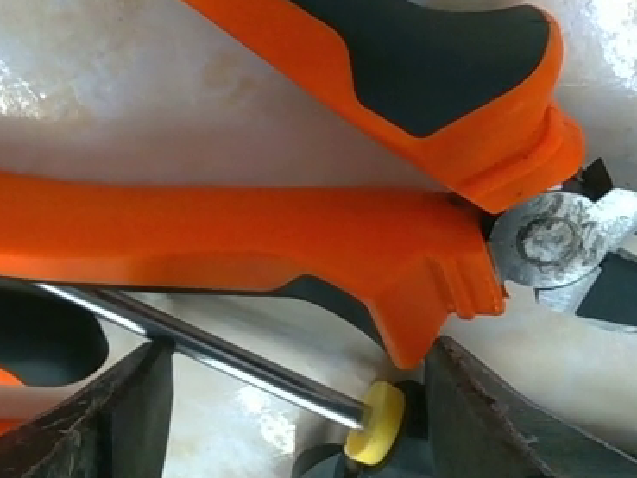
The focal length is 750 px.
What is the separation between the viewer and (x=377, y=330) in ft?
0.380

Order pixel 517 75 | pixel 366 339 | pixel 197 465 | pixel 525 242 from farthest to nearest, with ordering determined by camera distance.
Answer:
pixel 197 465 > pixel 366 339 > pixel 525 242 > pixel 517 75

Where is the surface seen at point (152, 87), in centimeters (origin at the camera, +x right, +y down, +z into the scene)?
(-2.7, -2.5, 12.2)

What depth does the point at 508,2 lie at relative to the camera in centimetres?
11.1

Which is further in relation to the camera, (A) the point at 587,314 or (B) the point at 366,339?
(B) the point at 366,339

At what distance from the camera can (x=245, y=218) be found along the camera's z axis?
118 mm

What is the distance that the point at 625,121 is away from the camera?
0.121 meters

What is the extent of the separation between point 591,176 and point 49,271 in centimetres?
8.6

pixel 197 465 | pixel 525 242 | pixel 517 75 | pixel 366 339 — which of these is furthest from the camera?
pixel 197 465

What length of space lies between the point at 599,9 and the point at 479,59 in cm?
2.9

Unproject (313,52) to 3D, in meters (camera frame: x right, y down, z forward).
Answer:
(-0.001, -0.024, 0.095)

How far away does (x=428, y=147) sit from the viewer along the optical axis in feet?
0.320

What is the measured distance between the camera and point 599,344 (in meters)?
0.149

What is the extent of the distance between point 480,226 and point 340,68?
35 millimetres

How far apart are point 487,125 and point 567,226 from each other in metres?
0.025

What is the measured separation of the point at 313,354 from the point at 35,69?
0.076m

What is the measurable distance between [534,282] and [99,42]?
7.8 cm

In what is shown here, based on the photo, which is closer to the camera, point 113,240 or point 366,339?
point 113,240

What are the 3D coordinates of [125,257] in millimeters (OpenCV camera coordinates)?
(-30, 3, 118)

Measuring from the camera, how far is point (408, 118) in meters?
0.096

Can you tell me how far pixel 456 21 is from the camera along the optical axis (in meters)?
0.099

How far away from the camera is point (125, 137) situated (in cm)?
12.8

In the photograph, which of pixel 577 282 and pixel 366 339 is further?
pixel 366 339
